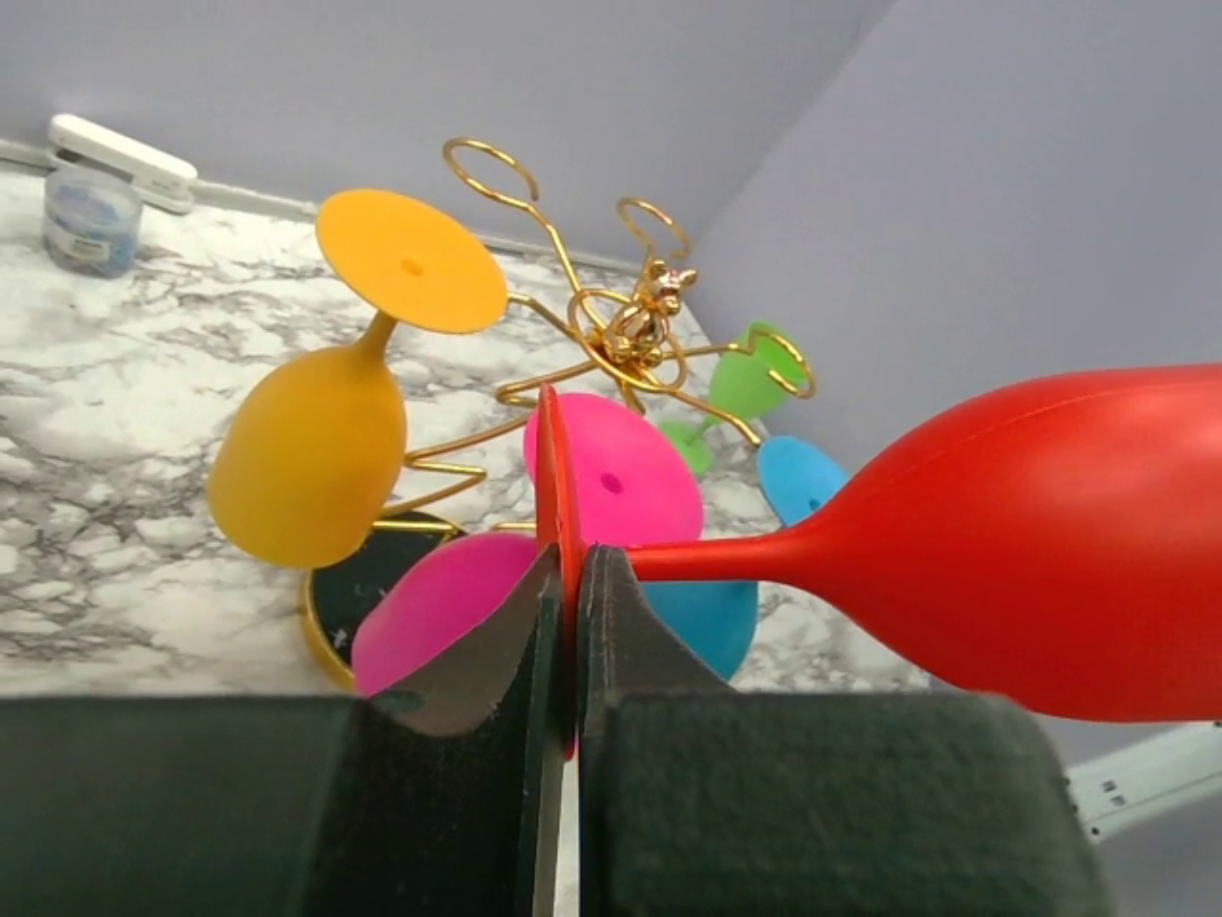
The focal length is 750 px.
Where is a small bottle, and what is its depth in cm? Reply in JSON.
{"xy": [90, 209], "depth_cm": 52.6}
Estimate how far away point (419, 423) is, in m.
0.656
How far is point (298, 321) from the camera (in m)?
0.649
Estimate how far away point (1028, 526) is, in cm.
14.0
